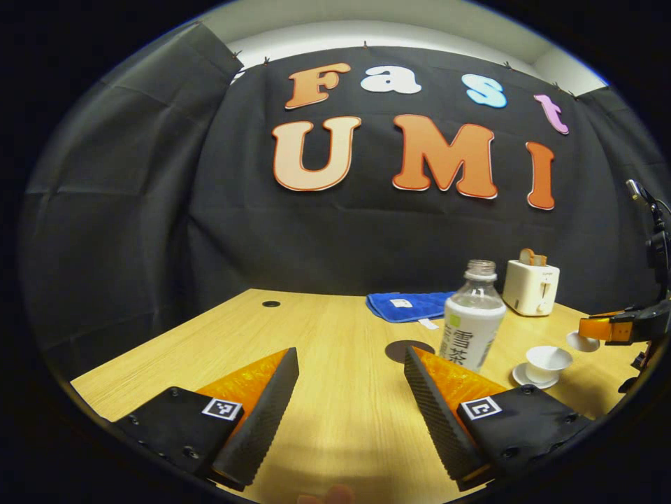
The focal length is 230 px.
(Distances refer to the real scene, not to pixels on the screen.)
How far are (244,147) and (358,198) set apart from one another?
19.31 inches

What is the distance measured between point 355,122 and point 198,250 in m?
0.78

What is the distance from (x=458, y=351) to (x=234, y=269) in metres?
0.76

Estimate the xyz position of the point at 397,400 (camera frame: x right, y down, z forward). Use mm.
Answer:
(78, 225, 228)

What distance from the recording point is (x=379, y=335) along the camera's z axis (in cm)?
44.5

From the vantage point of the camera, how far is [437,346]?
38.5 centimetres

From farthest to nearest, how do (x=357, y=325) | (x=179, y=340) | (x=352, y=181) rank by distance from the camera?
(x=352, y=181) → (x=357, y=325) → (x=179, y=340)

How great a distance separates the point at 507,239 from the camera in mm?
568

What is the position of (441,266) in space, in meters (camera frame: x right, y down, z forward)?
(0.330, 0.050, 0.642)

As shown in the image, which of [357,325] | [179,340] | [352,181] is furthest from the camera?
[352,181]

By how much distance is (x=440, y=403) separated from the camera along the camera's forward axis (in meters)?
0.07

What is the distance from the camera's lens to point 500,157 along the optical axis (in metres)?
0.54

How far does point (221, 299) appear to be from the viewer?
30.11 inches

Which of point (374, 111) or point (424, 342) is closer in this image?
point (424, 342)

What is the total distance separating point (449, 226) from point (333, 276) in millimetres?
405

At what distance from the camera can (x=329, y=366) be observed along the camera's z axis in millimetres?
330

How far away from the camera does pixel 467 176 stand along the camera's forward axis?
0.57m

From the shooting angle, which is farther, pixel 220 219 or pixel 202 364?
pixel 220 219

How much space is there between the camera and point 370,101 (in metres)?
0.61

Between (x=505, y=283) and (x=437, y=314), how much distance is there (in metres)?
0.30

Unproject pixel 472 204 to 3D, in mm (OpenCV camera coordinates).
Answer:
(421, -172, 583)

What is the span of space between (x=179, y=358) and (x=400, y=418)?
1.216 feet
